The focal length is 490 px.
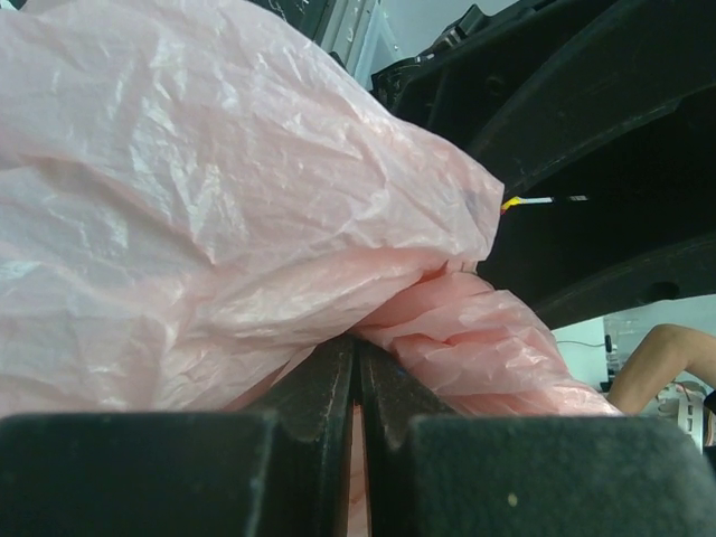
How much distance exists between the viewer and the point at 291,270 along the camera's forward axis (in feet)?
0.316

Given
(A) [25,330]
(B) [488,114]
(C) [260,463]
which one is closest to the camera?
(C) [260,463]

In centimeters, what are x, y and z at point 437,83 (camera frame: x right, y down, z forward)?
(2.3, -5.4, 14.0)

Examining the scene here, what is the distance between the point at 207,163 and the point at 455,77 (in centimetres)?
7.6

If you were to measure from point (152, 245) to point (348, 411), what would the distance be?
49mm

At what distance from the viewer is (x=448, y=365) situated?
0.099 meters

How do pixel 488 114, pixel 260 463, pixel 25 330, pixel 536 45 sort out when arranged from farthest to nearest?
pixel 488 114
pixel 536 45
pixel 25 330
pixel 260 463

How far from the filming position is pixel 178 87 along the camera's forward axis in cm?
9.5

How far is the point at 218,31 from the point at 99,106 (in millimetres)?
29

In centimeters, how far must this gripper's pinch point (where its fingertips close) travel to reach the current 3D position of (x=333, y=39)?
49.5

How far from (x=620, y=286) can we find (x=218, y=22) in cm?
11.5

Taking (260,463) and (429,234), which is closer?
(260,463)

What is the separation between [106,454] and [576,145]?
102 mm

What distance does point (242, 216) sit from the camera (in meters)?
0.094

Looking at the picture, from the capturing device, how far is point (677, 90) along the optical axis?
3.40 inches

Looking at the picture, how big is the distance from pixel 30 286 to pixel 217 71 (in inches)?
2.13

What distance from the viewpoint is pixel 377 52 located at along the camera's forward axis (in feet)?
2.169

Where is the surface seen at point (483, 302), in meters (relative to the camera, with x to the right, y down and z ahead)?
(0.027, 0.007, 0.103)

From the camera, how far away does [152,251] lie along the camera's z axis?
91 millimetres

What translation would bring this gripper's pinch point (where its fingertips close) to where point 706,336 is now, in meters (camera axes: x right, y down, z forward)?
(0.635, 0.104, 0.713)

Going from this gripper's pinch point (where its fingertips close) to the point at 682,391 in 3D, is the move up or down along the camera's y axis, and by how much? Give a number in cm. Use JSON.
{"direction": "down", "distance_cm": 20.9}

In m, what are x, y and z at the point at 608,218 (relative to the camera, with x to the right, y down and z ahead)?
(0.067, -0.013, 0.129)

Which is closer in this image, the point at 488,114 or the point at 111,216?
the point at 111,216

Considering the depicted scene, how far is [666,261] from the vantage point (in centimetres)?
11.6

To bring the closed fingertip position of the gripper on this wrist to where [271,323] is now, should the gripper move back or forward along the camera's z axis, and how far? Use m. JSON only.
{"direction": "back", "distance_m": 0.055}

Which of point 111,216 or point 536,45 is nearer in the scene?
point 111,216

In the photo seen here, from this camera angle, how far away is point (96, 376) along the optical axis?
0.283 feet
